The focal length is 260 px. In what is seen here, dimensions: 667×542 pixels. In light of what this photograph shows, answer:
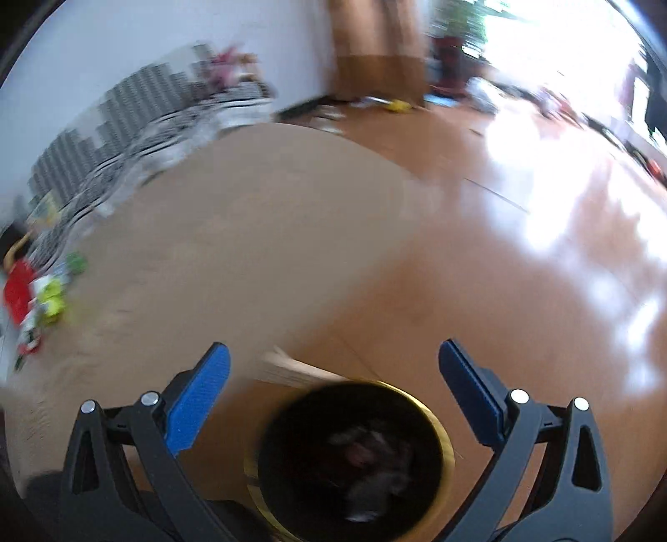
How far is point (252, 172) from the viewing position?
30.9 cm

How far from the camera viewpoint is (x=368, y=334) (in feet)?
2.172

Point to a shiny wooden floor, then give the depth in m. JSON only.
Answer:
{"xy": [542, 233], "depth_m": 0.728}

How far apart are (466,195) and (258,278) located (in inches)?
38.78

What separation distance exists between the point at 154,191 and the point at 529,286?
100.7cm

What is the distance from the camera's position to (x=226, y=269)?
0.206 metres

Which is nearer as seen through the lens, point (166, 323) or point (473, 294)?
point (166, 323)

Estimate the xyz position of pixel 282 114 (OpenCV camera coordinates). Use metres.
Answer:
(-0.413, -1.246, 1.707)

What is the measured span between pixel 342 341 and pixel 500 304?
0.473 meters

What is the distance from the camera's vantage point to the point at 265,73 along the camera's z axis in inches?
55.58

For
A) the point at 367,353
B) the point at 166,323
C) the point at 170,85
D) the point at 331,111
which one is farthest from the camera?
the point at 331,111

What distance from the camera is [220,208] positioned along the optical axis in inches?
10.64

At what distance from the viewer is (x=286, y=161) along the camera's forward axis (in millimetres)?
307

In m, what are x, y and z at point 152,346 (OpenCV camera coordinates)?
(-0.155, 0.063, 0.170)

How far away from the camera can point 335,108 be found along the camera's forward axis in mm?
1717

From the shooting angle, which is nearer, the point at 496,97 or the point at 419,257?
the point at 419,257

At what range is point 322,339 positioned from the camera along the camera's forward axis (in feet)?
2.220

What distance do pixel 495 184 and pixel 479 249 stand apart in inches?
16.49
